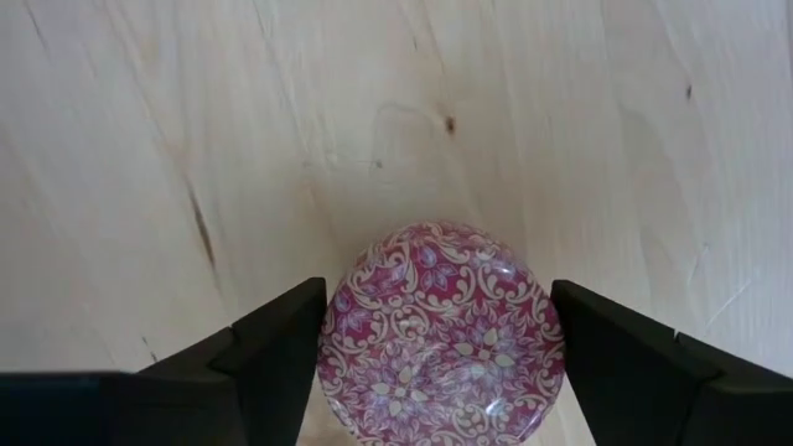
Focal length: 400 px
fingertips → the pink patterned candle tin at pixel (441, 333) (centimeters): 2
